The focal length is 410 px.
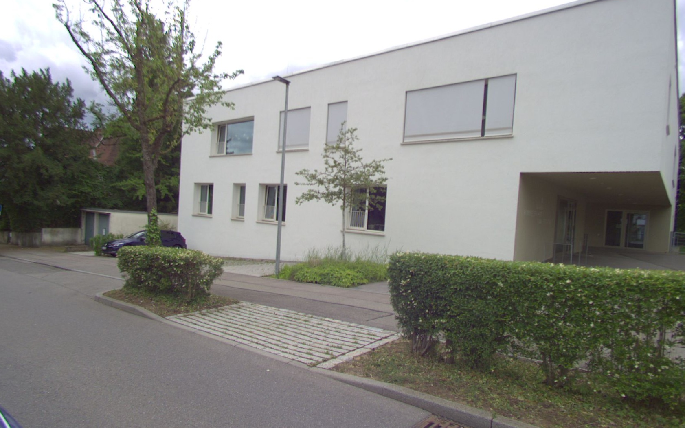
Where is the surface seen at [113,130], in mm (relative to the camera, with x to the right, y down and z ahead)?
(-16606, -5849, 28823)

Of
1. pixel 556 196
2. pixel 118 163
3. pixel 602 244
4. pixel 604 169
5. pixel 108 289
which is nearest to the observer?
pixel 108 289

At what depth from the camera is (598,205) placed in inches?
1081

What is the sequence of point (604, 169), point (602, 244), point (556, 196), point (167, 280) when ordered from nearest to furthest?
1. point (167, 280)
2. point (604, 169)
3. point (556, 196)
4. point (602, 244)

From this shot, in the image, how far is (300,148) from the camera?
1849 cm

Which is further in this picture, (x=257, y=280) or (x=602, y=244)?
(x=602, y=244)

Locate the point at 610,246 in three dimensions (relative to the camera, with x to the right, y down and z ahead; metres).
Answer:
(17.31, 2.02, 26.99)

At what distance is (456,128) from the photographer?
13.8 m

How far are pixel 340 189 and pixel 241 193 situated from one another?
9476mm

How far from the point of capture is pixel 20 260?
1883 centimetres

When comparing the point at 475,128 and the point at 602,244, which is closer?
the point at 475,128

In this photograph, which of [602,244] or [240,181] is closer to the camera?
[240,181]

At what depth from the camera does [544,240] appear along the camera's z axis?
1529cm

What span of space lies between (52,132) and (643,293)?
115 feet

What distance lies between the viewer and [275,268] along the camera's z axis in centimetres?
1520

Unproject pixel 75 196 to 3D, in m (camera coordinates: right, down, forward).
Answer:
(-18.75, -1.19, 27.84)

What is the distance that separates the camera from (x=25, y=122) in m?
25.3

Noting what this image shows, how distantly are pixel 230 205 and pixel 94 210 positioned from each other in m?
11.8

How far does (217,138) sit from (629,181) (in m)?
19.6

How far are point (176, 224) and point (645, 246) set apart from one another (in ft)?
102

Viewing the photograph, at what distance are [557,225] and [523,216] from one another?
478cm

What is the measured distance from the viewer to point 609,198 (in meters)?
23.0

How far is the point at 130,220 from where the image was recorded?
26.7 metres
